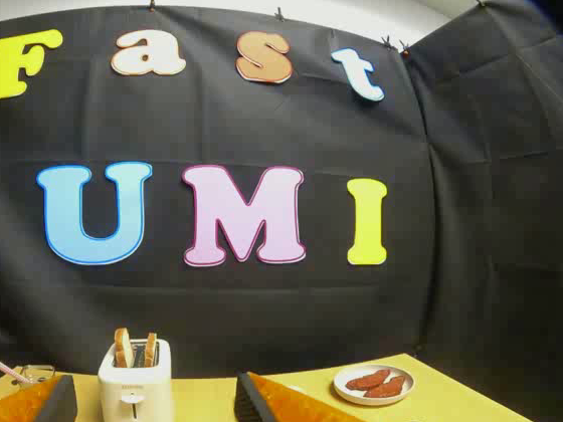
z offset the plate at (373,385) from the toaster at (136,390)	26 cm
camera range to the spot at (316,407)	11 cm
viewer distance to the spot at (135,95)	85 cm
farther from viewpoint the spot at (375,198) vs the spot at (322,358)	the spot at (375,198)
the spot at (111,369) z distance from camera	40 cm
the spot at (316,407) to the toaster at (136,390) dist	42 cm
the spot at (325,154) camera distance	106 cm
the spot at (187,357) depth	77 cm
